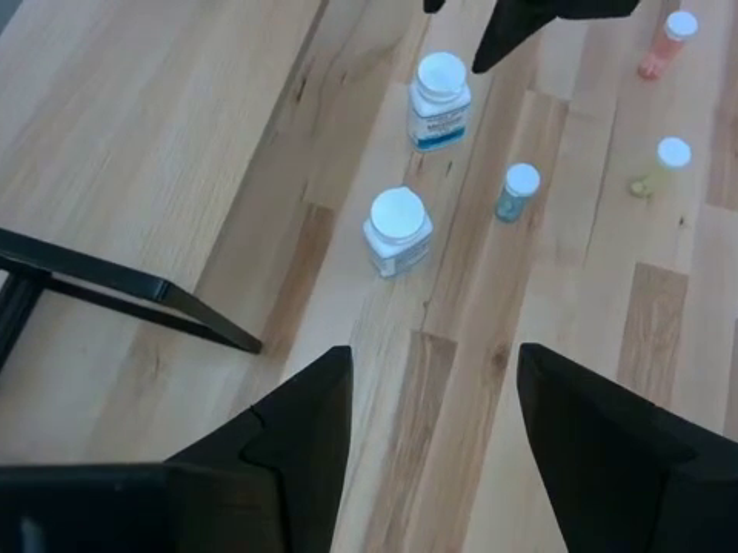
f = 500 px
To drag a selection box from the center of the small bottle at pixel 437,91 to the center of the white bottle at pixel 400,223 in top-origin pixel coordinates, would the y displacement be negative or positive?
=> positive
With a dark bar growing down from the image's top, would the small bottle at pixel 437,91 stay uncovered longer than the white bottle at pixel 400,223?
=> no
